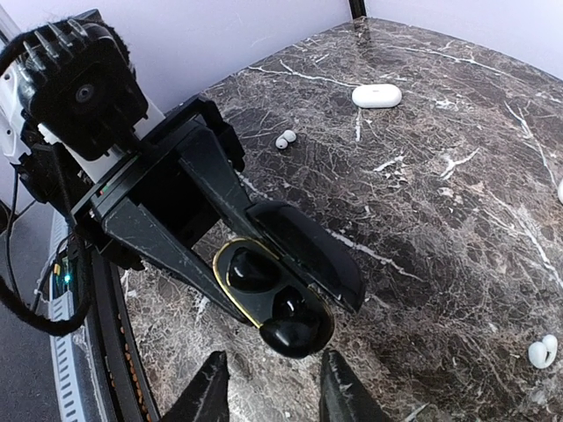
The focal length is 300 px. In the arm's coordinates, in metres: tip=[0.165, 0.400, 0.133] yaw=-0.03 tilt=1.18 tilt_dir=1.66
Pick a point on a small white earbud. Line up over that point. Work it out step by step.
Small white earbud: pixel (282, 144)
Where the gripper would land: (322, 396)
Gap right in the image ≈ -0.021 m
Gap up in the image ≈ 0.277 m
Image right, in the arm's axes = (cos(yaw), sin(yaw)) = (cos(-0.03), sin(-0.03)) = (1.000, -0.030)
Image up, in the arm's axes = (-sin(yaw), cos(yaw)) = (0.030, 1.000)
Move = gap right × image right + gap up × image up = -0.021 × (1.000, -0.030) + 0.277 × (0.030, 1.000) = (-0.013, 0.278) m
New position = tip + move = (0.165, 0.400) + (-0.013, 0.278) = (0.152, 0.678) m
Length of the move = √((-0.013)² + 0.278²) = 0.278 m
Lined up already (within 0.02 m)? 0.278 ≥ 0.02, so no
